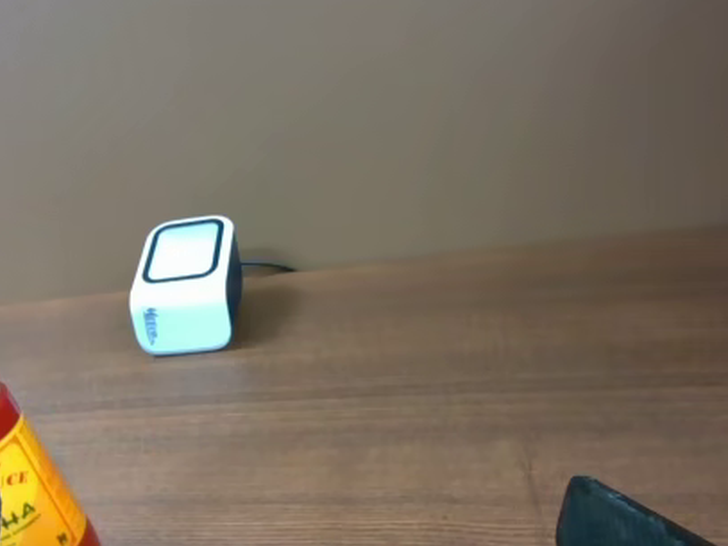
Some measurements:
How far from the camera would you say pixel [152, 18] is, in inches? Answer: ~20.6 in
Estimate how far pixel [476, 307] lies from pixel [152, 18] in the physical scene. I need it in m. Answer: ~0.397 m
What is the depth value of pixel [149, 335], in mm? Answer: ~494 mm
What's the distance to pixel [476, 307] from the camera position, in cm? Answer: ~52.4 cm
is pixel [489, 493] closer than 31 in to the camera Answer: Yes
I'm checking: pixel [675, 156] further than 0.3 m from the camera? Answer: Yes
